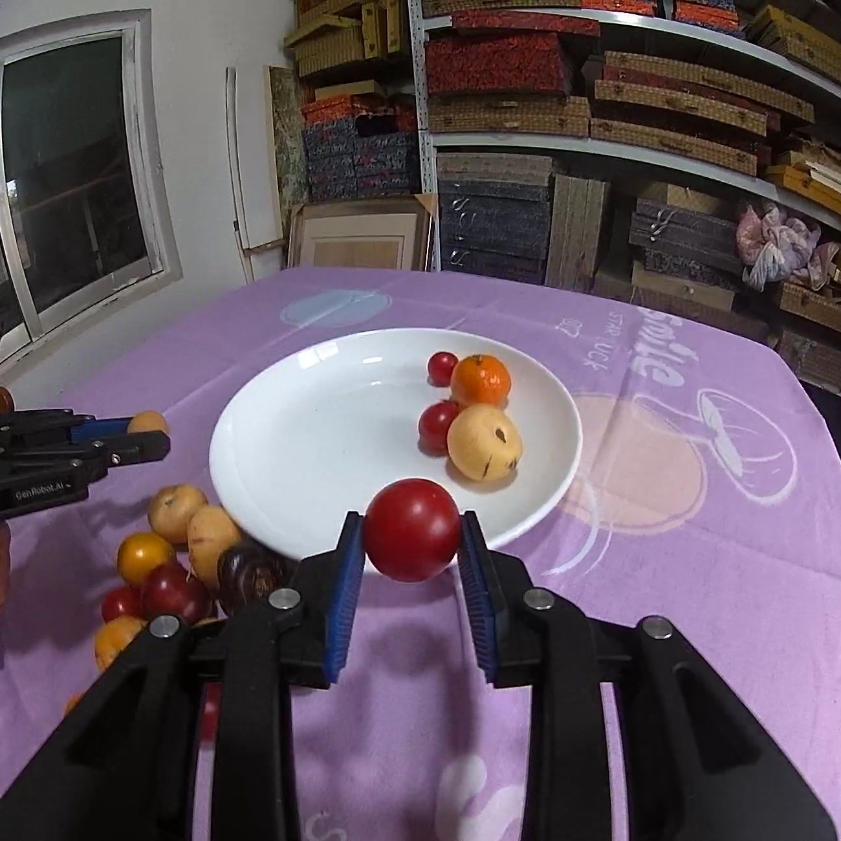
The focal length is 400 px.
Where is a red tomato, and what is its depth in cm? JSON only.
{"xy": [413, 539], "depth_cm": 10.9}
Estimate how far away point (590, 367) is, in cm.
37.7
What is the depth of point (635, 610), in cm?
17.5
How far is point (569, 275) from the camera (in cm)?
119.9
